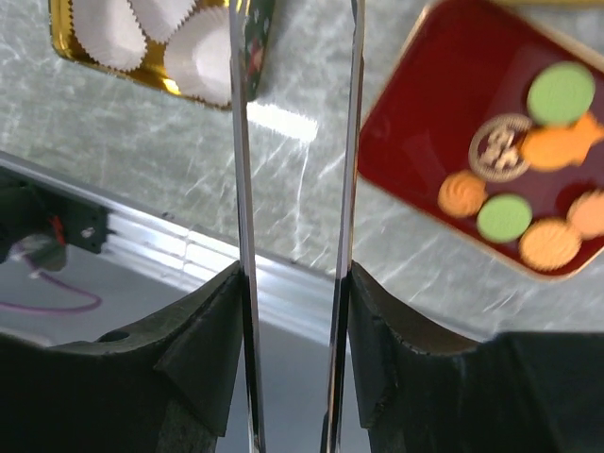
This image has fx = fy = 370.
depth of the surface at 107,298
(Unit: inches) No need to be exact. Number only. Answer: 20
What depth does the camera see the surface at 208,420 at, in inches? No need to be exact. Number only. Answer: 4
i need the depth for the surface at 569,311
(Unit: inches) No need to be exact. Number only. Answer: 15
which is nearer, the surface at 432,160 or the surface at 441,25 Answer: surface at 441,25
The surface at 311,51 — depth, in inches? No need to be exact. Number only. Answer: 13
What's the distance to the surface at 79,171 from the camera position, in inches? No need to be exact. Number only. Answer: 17
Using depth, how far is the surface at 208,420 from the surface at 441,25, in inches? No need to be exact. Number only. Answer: 12
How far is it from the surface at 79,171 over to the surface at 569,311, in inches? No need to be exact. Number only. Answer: 22
